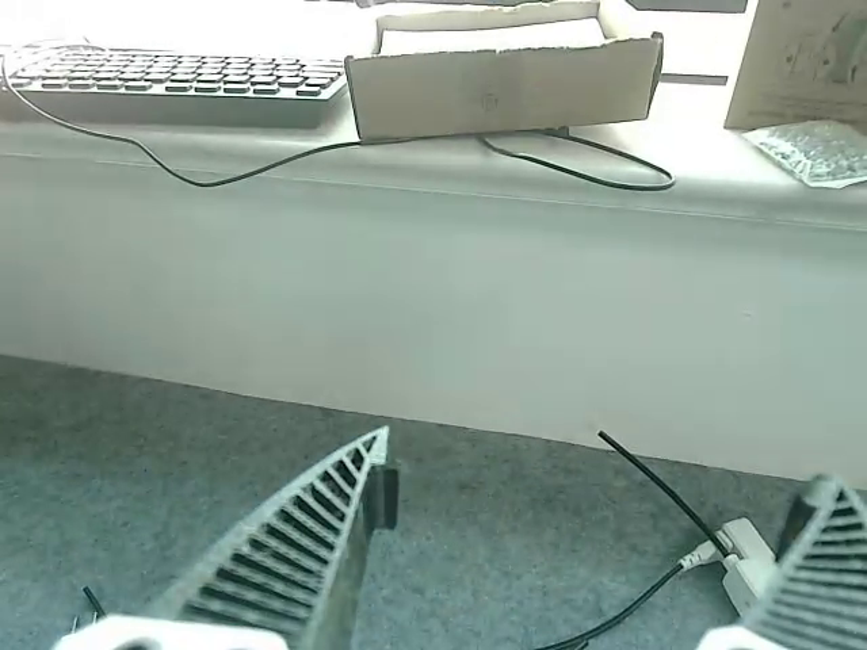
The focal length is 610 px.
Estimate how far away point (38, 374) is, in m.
0.628
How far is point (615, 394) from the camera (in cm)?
49.7
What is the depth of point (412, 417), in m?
0.571
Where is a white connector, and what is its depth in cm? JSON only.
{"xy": [745, 570], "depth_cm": 41.1}
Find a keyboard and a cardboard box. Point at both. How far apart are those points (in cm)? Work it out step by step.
Keyboard: at (178, 69), depth ≈ 44.1 cm
Cardboard box: at (501, 81), depth ≈ 36.7 cm
Offset across the image ≈ 23.0 cm
Depth offset = 44.1 - 36.7 = 7.4 cm
Straight-line distance = √(offset across the image² + depth offset²) = √(23.0² + 7.4²) = 24.2 cm
